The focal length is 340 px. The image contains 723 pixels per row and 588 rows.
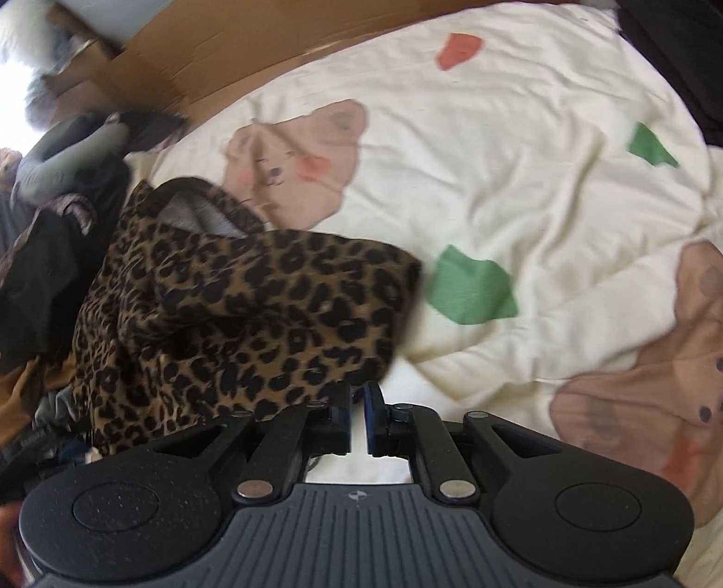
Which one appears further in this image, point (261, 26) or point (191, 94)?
point (191, 94)

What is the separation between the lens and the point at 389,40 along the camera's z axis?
0.367 meters

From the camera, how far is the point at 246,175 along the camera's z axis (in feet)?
1.197

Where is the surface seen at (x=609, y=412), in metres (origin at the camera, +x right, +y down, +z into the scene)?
(0.148, 0.069, 0.157)

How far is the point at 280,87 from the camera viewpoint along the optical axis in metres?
0.419

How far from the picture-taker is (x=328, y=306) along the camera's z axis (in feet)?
0.743

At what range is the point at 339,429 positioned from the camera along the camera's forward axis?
0.280 feet

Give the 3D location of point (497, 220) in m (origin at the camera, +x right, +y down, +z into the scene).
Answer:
(0.099, -0.054, 0.235)

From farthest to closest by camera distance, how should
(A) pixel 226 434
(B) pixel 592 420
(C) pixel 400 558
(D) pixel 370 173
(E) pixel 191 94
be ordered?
(E) pixel 191 94
(D) pixel 370 173
(B) pixel 592 420
(A) pixel 226 434
(C) pixel 400 558

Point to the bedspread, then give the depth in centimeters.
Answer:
(525, 147), 24.5 centimeters

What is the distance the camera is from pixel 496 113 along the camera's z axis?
0.267m

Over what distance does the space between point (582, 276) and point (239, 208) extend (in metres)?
0.315

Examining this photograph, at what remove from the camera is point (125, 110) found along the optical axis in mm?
563

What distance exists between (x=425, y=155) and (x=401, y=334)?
6.26 inches

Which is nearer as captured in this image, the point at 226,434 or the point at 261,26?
the point at 226,434

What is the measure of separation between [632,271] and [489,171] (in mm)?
136

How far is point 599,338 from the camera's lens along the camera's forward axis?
0.573ft
